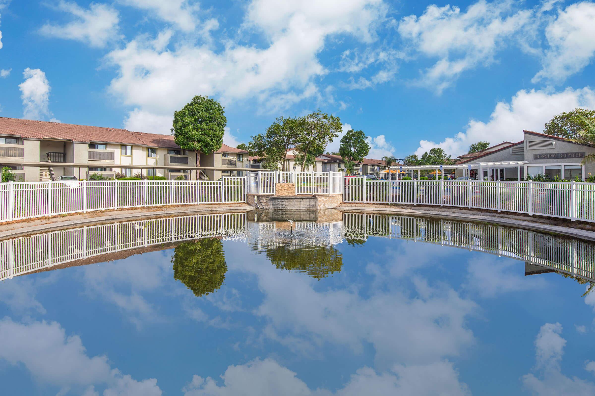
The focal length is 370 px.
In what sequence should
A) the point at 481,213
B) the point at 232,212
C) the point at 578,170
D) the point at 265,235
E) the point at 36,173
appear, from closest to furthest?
1. the point at 265,235
2. the point at 481,213
3. the point at 232,212
4. the point at 578,170
5. the point at 36,173

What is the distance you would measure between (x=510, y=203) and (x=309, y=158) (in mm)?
44271

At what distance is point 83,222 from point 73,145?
973 inches

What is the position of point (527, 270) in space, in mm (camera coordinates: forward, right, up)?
(7785, 4808, -1521)

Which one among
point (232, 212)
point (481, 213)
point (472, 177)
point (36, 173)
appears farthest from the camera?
point (472, 177)

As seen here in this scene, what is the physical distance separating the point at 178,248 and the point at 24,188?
8.62 m

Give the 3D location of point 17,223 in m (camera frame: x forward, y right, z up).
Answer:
(13.70, -10.31, -0.93)

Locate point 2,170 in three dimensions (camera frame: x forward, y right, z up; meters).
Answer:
(27.23, -21.61, 2.00)

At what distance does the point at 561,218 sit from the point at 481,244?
5.28 metres

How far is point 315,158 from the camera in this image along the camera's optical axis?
236ft

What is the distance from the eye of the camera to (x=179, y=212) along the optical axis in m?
19.9

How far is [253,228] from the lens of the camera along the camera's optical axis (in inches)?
573

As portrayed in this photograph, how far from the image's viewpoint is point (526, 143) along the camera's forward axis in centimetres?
3045

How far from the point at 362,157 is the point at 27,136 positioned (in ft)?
195

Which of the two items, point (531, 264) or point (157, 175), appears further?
point (157, 175)

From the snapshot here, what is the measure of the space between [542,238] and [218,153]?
40509 mm

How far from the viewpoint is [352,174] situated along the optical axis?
73688mm

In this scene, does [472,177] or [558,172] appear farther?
[472,177]

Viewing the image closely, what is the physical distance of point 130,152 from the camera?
40500mm

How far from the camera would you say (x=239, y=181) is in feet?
81.3

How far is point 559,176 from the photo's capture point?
28.4 metres

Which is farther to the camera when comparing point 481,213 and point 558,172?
point 558,172

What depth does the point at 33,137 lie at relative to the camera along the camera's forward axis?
107ft
